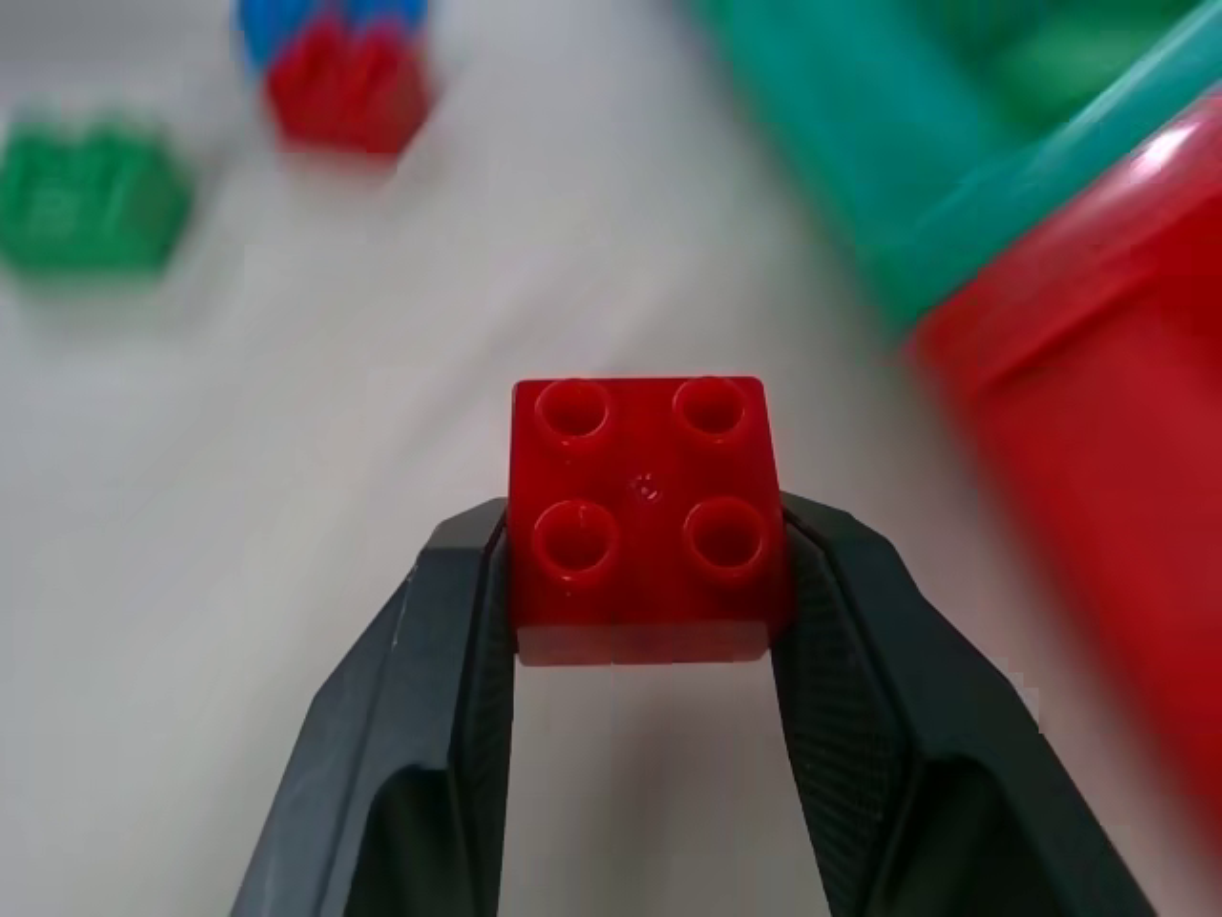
[request] Checking: how far is the small red studded brick from my camera right now? Measure in mm. Leave out the unit.
[reply] 85
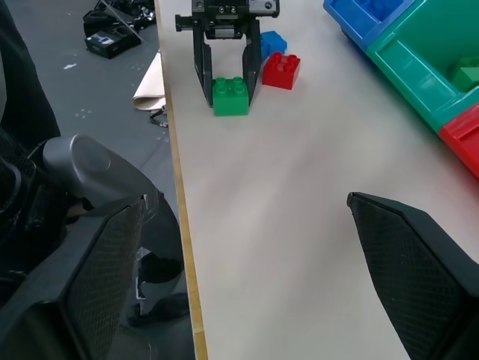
[request] Checking: how far is the blue block at x=273, y=41 from my camera right now? Measure in mm. Leave out the unit.
[reply] 331
